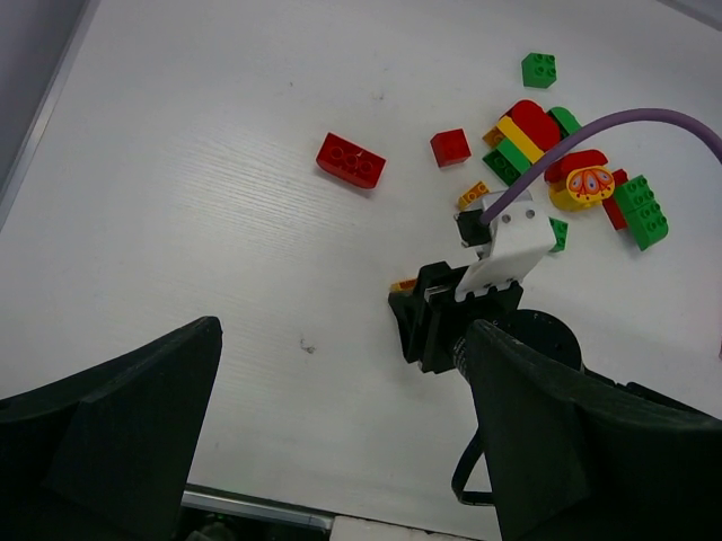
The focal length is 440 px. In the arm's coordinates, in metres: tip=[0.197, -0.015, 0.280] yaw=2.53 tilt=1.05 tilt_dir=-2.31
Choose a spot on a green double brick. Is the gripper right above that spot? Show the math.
Green double brick: at (504, 160)
Going straight down, the gripper lands at: (283, 338)
Gap right in the image ≈ 0.222 m
Gap up in the image ≈ 0.189 m
Image right, in the arm's axes = (cos(yaw), sin(yaw)) = (cos(2.53), sin(2.53)) = (-0.819, 0.574)
Image up, in the arm's axes = (-sin(yaw), cos(yaw)) = (-0.574, -0.819)
Move = gap right * image right + gap up * image up = 0.222 * (-0.819, 0.574) + 0.189 * (-0.574, -0.819) = (-0.290, -0.027) m
Target = tip + move = (0.197, -0.015) + (-0.290, -0.027) = (-0.093, -0.042) m
Length of the move = sqrt((-0.290)^2 + (-0.027)^2) = 0.291 m
Lined up (within 0.02 m)? 0.291 >= 0.02, so no
